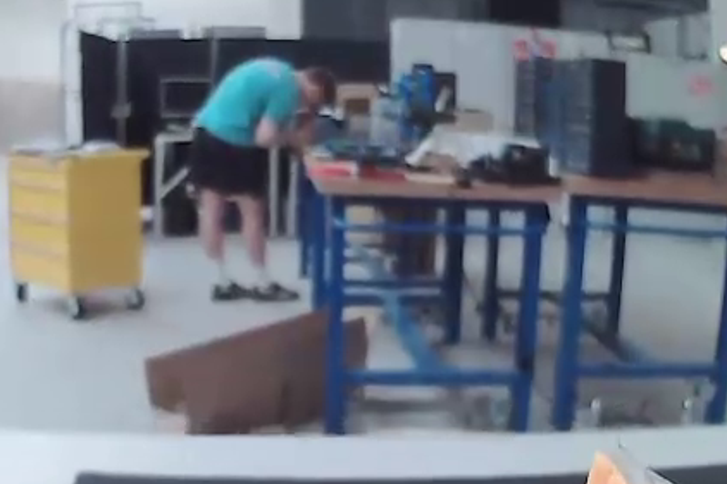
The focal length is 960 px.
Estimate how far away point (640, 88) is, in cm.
313.3
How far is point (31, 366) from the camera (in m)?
4.029
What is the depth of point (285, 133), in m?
5.339
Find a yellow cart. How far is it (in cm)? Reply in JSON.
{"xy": [74, 200], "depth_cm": 465.5}
